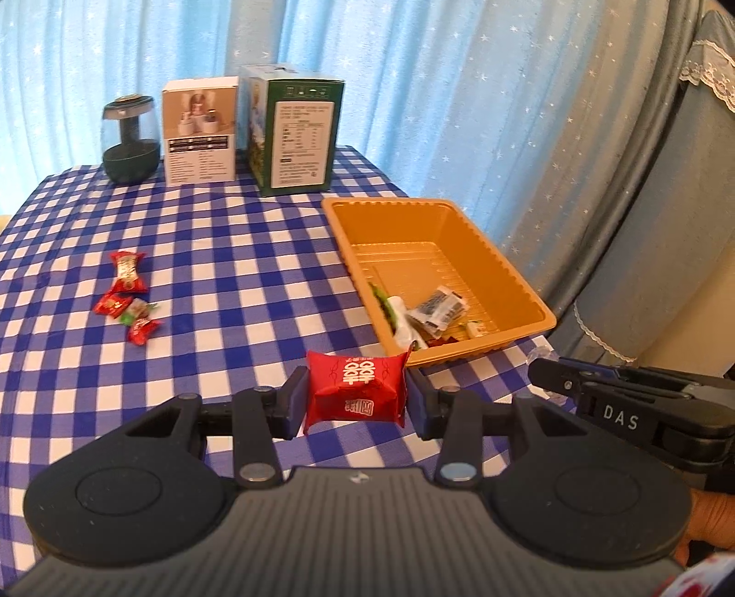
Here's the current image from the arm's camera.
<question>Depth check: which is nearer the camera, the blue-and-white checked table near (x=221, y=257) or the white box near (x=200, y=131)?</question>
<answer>The blue-and-white checked table.</answer>
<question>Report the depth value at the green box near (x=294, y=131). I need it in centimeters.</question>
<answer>49.5 cm.</answer>
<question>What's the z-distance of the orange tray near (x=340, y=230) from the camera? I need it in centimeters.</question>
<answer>40.1 cm.</answer>
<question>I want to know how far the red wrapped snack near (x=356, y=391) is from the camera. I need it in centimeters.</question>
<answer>13.7 cm.</answer>
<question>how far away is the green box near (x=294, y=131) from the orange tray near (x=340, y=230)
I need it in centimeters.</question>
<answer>21.8 cm.</answer>
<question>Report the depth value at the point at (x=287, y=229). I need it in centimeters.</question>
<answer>48.9 cm.</answer>
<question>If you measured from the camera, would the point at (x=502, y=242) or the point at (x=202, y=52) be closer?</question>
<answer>The point at (x=202, y=52).</answer>
